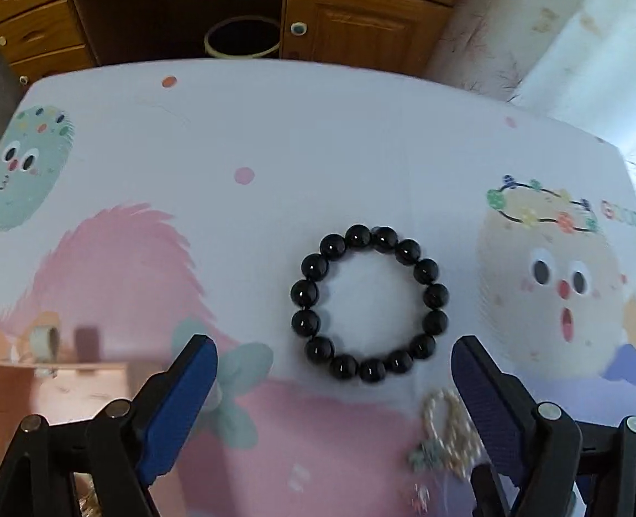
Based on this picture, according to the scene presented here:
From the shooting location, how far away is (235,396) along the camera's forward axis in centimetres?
16.8

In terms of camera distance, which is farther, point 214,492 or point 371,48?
point 371,48

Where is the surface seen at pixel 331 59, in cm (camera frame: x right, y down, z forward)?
(2.7, -45.1, 68.0)

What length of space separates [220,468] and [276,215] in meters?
0.150

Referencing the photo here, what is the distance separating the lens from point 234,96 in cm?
22.6

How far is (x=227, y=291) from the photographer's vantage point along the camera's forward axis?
18.5 centimetres

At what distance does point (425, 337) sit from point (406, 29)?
67.3 cm

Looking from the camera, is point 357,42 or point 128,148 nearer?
point 128,148

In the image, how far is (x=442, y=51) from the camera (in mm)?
623

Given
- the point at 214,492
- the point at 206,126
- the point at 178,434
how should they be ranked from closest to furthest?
the point at 178,434
the point at 214,492
the point at 206,126

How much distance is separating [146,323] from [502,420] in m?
0.177

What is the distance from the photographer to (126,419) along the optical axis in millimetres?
68

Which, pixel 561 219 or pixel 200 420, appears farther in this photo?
pixel 561 219

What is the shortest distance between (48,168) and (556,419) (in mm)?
315

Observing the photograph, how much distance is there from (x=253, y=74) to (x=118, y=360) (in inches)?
8.75

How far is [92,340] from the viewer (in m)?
0.165

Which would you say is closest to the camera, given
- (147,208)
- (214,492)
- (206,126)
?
(214,492)

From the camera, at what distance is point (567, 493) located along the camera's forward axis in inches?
1.62

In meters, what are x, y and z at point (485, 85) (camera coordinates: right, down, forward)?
(0.279, -0.288, 0.466)

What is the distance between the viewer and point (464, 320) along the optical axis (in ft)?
0.638

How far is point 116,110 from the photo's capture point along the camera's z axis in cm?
21.4

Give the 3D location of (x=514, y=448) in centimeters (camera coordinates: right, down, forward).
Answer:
(4.7, 4.7, 6.4)

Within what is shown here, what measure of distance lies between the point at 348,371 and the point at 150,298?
0.387 feet
